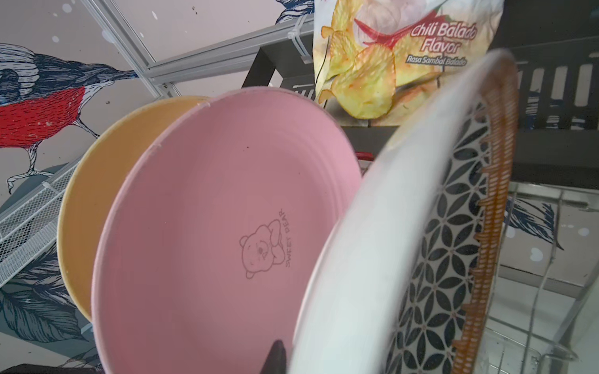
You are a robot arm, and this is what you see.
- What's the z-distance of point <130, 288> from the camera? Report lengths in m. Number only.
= 0.122
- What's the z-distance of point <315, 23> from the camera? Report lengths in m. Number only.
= 0.270
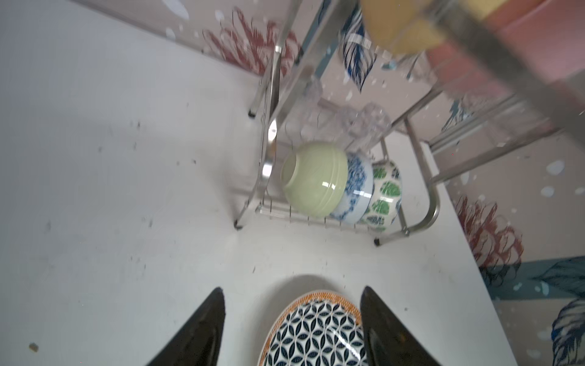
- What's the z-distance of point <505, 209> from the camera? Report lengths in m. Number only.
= 0.616
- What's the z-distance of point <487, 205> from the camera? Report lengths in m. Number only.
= 0.657
